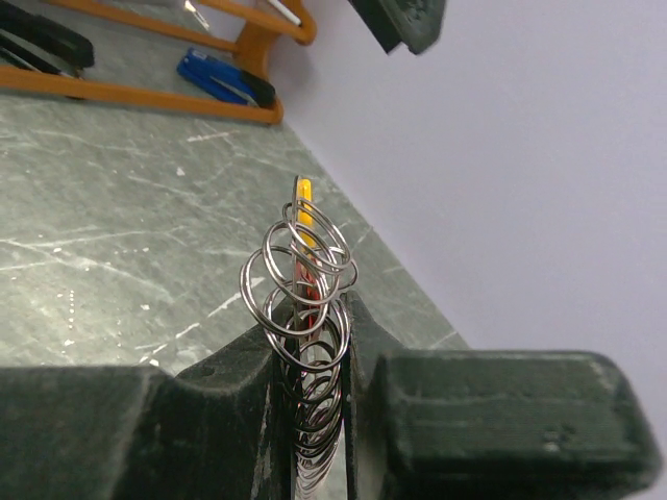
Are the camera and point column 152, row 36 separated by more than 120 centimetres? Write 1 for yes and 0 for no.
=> 0
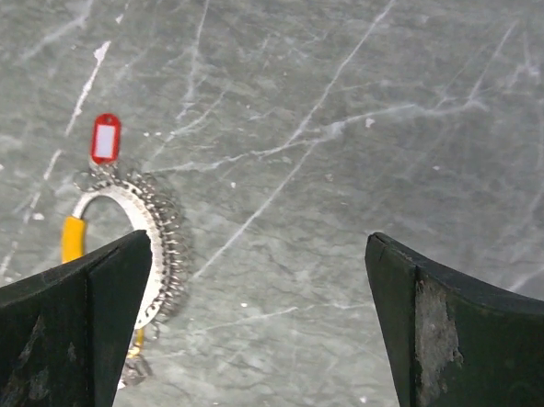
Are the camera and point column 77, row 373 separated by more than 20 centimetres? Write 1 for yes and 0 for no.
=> 0
